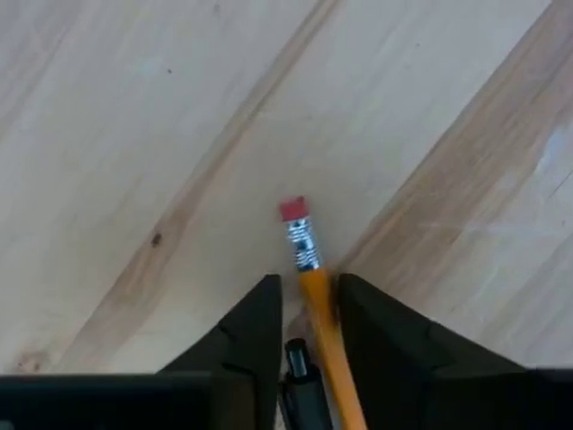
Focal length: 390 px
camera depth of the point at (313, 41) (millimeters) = 99
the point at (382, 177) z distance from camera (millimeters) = 107
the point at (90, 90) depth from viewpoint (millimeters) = 99
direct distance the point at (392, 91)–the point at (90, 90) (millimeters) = 79
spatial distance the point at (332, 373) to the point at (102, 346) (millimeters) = 69
